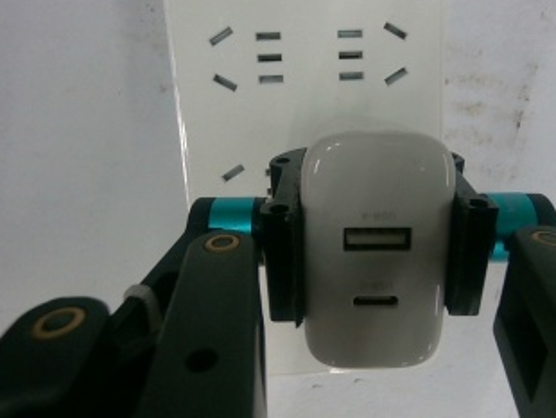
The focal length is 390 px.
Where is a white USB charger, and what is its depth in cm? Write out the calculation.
Position in the image: (375, 257)
Endpoints: (378, 133), (378, 366)
Size in the image = 366 − 133 = 233 px
Physical size ≈ 5.5 cm
Distance = focal length × physical size ÷ size in the image = 390 × 5.5 ÷ 233 = 9.2 cm
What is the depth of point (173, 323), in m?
0.054
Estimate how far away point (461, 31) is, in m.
0.151
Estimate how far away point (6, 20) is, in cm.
14.0
